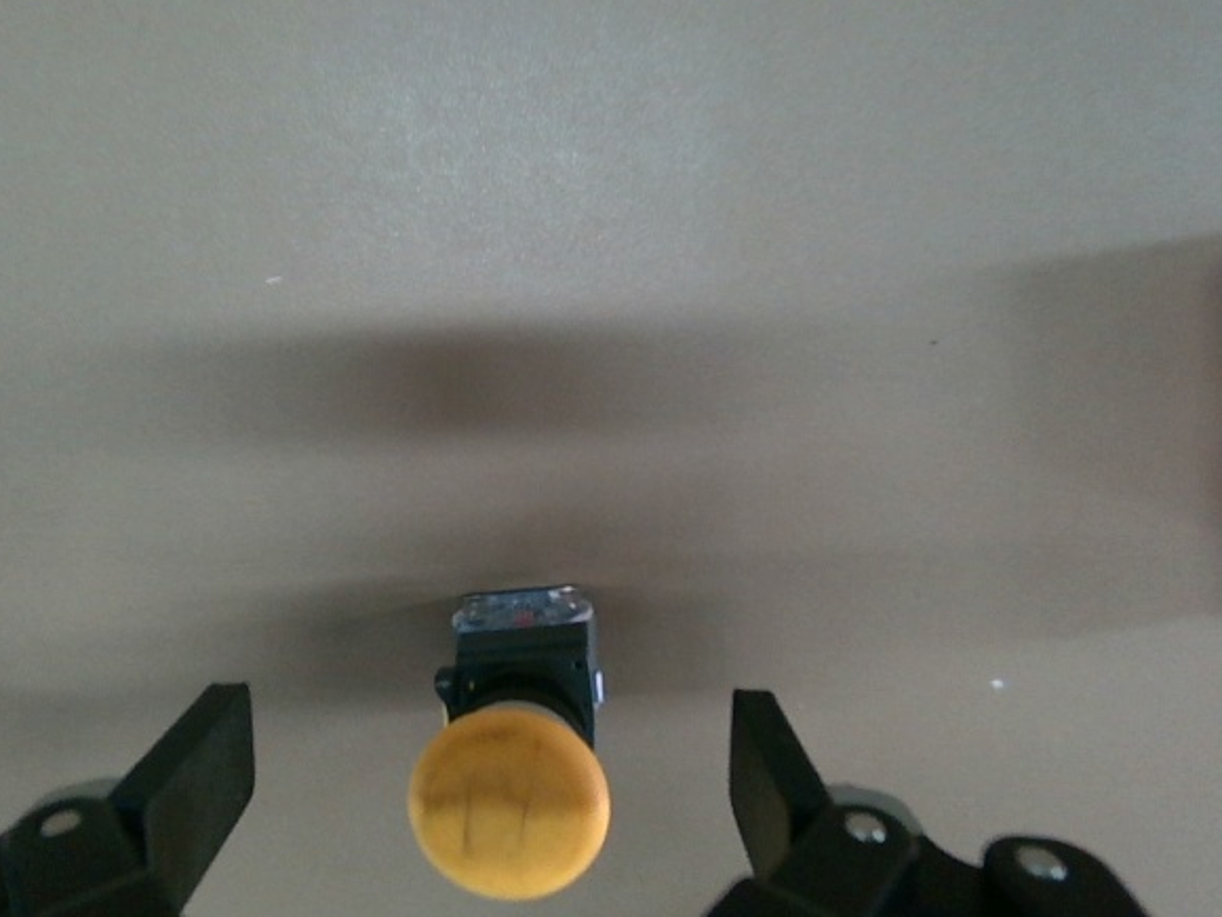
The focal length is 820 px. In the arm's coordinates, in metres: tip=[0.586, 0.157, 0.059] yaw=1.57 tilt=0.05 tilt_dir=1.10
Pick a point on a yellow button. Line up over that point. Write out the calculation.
Yellow button: at (508, 806)
Spot straight below the gripper: (499, 711)
Error right in the image: about 0.002 m
Error up in the image: about -0.011 m
Image right, in the arm's axes = (cos(yaw), sin(yaw)) = (cos(1.57), sin(1.57)) = (0.001, 1.000)
Image up, in the arm's axes = (-sin(yaw), cos(yaw)) = (-1.000, 0.001)
Move = error right * image right + error up * image up = 0.002 * (0.001, 1.000) + (-0.011) * (-1.000, 0.001) = (0.011, 0.002) m
Target = tip + move = (0.586, 0.157) + (0.011, 0.002) = (0.597, 0.159) m
Length of the move = sqrt(0.011^2 + 0.002^2) = 0.011 m
Already lined up (within 0.02 m)? 0.011 < 0.02, so yes
